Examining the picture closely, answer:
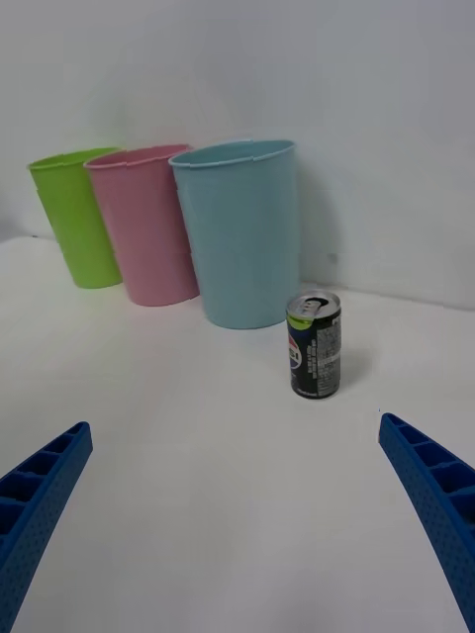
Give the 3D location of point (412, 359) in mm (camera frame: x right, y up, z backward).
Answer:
(202, -45, -439)

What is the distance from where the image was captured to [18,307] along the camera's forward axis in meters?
0.69

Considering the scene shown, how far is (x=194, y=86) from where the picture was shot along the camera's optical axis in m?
0.58

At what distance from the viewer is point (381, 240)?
20.99 inches

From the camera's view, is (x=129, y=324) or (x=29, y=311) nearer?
(x=129, y=324)

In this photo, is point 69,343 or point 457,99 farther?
point 69,343

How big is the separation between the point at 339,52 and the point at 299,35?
0.06 metres

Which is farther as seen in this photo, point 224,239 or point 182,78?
point 182,78

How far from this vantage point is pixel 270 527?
29.2 centimetres

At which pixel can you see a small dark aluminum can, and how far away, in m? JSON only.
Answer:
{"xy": [315, 343], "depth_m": 0.364}

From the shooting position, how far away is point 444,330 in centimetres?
47.7

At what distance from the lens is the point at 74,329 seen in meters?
0.59

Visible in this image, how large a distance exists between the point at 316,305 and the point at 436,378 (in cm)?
16.0

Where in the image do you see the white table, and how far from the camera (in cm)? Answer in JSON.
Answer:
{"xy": [198, 494], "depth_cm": 32.5}

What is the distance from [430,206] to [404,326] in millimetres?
153

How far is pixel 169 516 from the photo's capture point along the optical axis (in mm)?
310

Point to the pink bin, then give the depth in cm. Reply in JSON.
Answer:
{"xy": [149, 223], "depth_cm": 55.1}

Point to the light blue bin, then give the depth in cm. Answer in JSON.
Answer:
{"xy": [240, 231], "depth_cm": 46.1}

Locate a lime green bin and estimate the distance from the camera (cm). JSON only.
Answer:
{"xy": [77, 217], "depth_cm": 64.7}

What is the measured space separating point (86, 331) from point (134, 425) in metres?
0.24

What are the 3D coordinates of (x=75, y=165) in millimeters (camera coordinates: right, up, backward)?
(-248, 242, -607)

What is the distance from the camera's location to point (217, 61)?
542mm

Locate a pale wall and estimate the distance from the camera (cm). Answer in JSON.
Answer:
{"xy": [298, 68], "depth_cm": 48.8}
